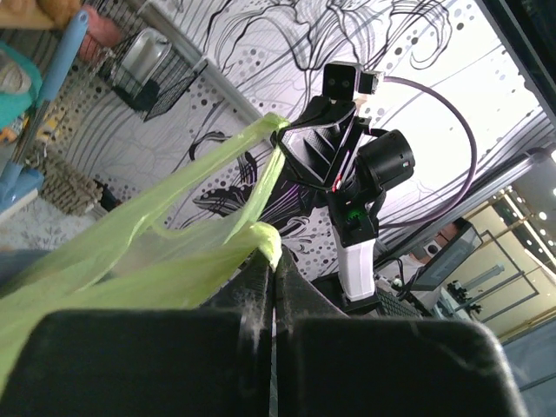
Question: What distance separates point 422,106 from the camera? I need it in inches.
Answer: 30.7 inches from the camera.

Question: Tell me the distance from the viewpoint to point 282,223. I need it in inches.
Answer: Maybe 37.4 inches.

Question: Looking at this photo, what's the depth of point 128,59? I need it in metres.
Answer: 0.647 metres.

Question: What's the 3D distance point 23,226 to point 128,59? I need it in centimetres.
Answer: About 40.6 centimetres.

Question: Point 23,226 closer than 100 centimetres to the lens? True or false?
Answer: True.

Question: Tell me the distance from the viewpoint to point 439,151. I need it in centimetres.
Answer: Point 439,151 sits about 82.0 centimetres away.

